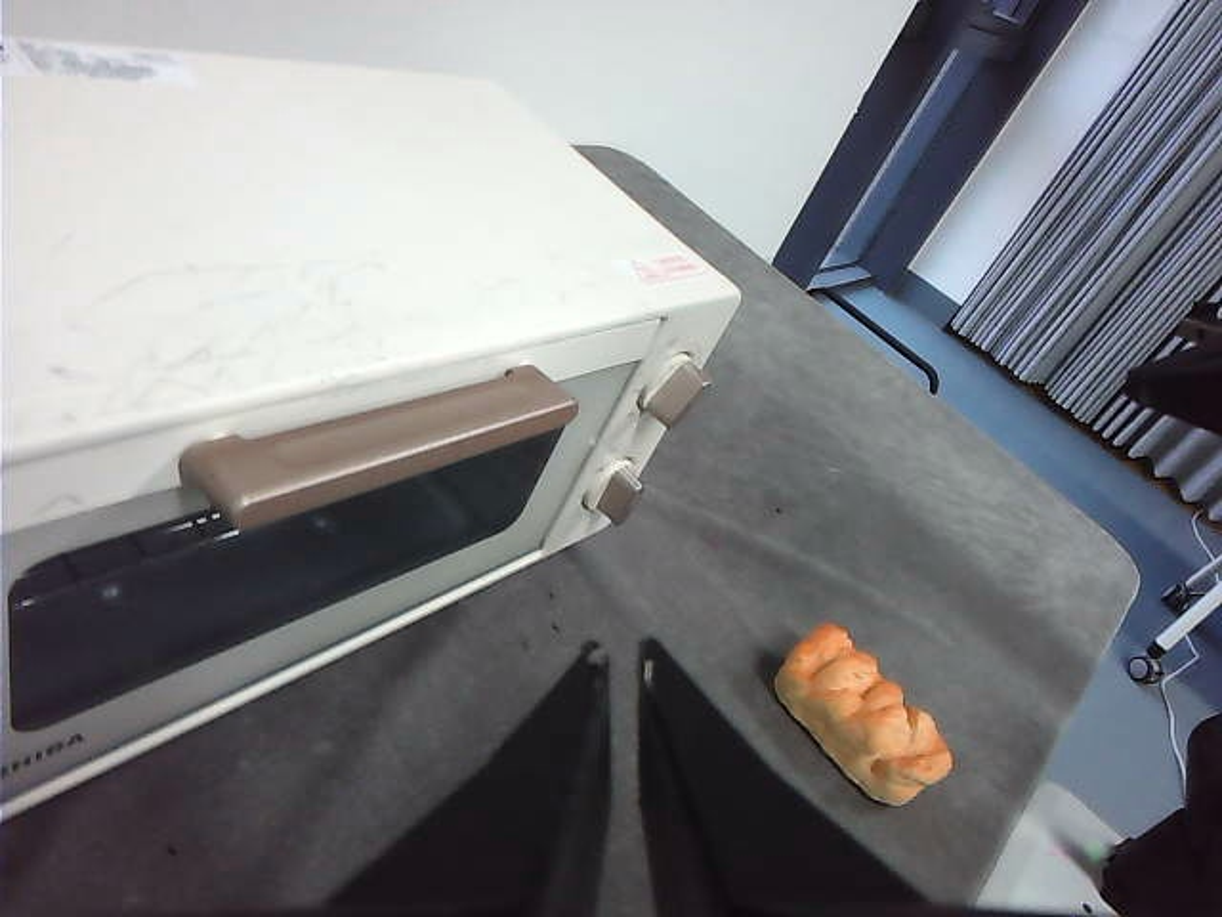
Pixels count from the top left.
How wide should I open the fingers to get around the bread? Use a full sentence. From the image, the width of the bread is estimated at 5.6 cm.
